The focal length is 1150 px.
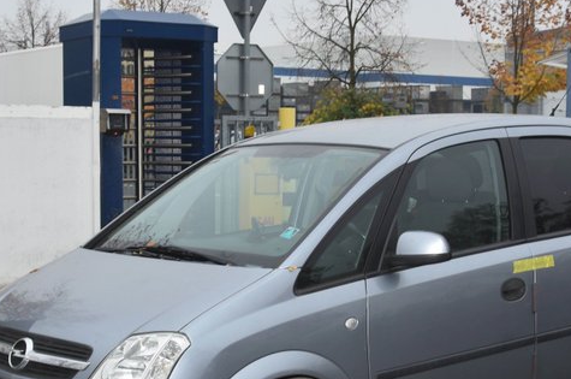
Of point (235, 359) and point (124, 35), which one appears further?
point (124, 35)

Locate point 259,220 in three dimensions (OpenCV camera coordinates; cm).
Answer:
(-12, 14, 529)

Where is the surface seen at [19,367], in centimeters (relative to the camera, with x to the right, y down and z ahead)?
(-108, 73, 462)

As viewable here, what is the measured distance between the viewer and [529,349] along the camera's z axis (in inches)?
217

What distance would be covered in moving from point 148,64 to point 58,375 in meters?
7.97

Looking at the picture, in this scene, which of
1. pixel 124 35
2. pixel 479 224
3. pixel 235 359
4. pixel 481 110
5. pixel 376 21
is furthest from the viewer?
pixel 481 110

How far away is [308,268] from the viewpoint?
15.8ft

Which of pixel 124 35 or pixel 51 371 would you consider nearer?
pixel 51 371

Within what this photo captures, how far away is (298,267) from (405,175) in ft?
2.65

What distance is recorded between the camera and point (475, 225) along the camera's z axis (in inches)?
216

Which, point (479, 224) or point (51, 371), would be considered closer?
point (51, 371)

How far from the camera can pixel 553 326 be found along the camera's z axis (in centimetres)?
562

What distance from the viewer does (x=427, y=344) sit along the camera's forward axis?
16.6ft

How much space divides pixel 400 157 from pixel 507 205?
2.22 ft

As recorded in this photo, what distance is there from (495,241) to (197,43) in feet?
23.1

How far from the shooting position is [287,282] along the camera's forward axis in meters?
4.71

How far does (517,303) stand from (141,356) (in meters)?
1.97

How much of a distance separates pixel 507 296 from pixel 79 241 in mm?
6158

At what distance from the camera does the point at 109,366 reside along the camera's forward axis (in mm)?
4382

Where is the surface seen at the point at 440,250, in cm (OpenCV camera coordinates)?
(66, 26, 489)

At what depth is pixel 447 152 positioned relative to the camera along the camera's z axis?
5515 mm

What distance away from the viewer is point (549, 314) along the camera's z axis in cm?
560

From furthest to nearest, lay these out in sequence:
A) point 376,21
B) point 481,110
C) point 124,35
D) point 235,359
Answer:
point 481,110
point 376,21
point 124,35
point 235,359
